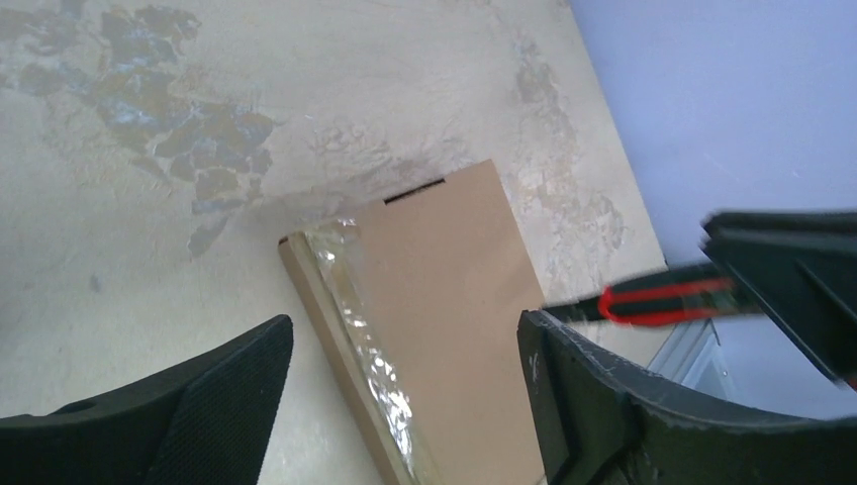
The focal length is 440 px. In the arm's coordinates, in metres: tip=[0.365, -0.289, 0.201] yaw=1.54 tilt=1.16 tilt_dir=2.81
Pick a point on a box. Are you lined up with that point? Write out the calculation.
Box: at (411, 272)
Spot straight below the gripper: (264, 331)
Error right in the image ≈ 0.082 m
Error up in the image ≈ 0.042 m
Image right, in the arm's axes = (cos(yaw), sin(yaw)) = (cos(1.54), sin(1.54)) = (0.031, 1.000)
Image up, in the arm's axes = (-sin(yaw), cos(yaw)) = (-1.000, 0.031)
Move = error right · image right + error up · image up = 0.082 · (0.031, 1.000) + 0.042 · (-1.000, 0.031) = (-0.039, 0.083) m
Target = tip + move = (0.365, -0.289) + (-0.039, 0.083) = (0.326, -0.206) m
Distance to move = √((-0.039)² + 0.083²) = 0.092 m
Lined up (within 0.02 m)? 0.092 ≥ 0.02, so no
